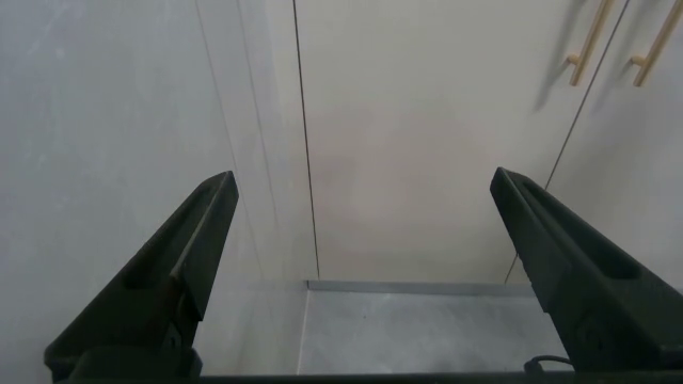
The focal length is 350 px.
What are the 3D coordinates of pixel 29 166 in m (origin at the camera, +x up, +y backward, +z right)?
(0.009, -0.116, -0.105)

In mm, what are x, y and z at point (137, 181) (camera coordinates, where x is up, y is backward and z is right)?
(6, -174, -102)

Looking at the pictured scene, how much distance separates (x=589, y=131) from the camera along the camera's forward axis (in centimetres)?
50.8

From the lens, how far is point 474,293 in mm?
812

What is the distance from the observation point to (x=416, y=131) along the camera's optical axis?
20.05 inches

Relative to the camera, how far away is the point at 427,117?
496 millimetres

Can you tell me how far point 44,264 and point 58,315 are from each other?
0.071 ft

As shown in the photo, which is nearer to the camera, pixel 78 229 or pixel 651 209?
pixel 78 229

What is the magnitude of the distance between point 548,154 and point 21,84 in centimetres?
59.7

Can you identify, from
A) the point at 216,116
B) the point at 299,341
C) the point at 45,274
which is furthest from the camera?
the point at 299,341

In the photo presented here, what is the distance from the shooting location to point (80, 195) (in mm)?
138

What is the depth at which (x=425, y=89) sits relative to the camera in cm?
47.0

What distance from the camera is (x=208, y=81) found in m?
0.249

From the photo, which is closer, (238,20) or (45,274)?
(45,274)

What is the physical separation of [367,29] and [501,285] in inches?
25.43

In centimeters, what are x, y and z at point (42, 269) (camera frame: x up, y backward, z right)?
(-2.7, -12.2, -10.6)

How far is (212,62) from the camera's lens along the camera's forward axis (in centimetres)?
25.4

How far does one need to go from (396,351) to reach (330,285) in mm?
204

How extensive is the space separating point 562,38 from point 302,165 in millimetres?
387

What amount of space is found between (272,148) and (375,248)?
0.312m

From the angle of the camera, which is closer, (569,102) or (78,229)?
(78,229)

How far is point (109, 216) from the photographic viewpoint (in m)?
0.155

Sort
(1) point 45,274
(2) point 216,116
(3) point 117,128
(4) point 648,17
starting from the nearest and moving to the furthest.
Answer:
(1) point 45,274
(3) point 117,128
(2) point 216,116
(4) point 648,17
